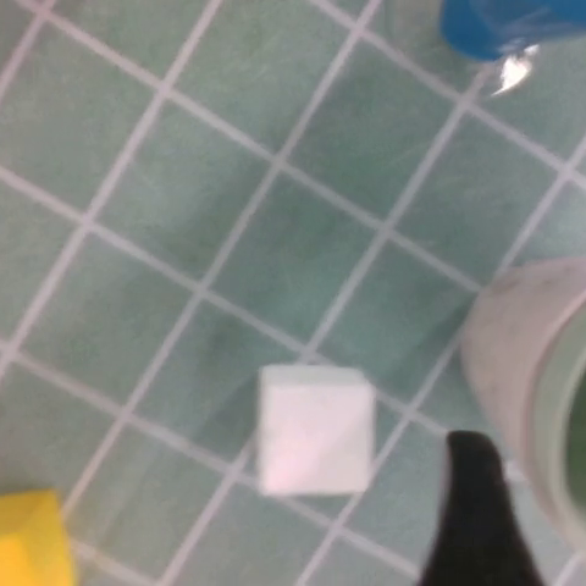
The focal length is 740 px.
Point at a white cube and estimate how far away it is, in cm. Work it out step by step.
Pixel: (315, 430)
Edges: (316, 365), (316, 495)
Apparent size = 495 − 365 = 130 px
Physical size ≈ 3.9 cm
Distance from the camera = focal length × physical size ÷ apparent size = 740 × 3.9 ÷ 130 = 22.2 cm
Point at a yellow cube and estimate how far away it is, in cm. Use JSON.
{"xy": [6, 542], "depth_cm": 20.9}
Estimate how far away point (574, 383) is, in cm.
15.5
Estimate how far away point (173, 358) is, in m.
0.243
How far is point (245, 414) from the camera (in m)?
0.247
